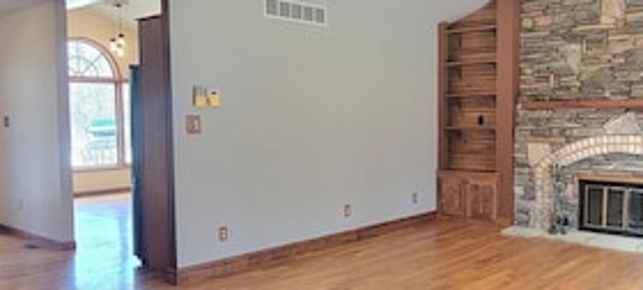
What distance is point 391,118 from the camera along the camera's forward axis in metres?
7.24

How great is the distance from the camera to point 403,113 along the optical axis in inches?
292

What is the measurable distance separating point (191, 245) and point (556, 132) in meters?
4.22

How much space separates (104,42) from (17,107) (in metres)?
4.09

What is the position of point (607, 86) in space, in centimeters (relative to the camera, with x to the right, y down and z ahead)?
(313, -64, 671)

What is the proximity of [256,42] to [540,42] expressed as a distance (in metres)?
3.43

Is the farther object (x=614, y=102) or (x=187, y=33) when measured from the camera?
(x=614, y=102)

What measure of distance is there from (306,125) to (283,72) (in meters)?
0.58

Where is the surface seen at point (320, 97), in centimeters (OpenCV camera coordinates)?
(1, -47, 634)

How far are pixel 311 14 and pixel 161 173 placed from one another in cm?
210

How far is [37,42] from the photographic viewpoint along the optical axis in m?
6.84

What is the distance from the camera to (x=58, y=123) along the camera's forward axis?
6.64 meters

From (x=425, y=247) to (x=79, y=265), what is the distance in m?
3.27

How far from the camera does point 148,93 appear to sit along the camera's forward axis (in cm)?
553

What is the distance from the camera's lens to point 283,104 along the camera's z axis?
19.6ft

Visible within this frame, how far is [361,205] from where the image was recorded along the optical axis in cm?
687

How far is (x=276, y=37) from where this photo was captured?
592cm

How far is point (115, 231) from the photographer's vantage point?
766cm

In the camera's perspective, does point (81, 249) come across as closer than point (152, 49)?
No

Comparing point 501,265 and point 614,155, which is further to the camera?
point 614,155

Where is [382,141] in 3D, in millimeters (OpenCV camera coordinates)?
(703, -38, 7115)
